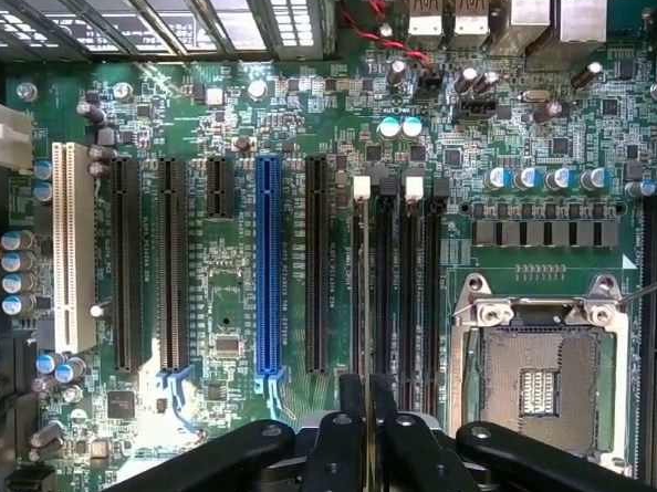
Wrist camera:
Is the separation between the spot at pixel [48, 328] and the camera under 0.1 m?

no

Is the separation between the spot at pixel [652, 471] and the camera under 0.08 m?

no

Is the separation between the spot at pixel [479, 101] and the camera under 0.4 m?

yes

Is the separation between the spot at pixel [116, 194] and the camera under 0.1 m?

no

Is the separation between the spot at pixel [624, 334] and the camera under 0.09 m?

no

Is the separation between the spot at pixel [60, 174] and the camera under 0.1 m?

no

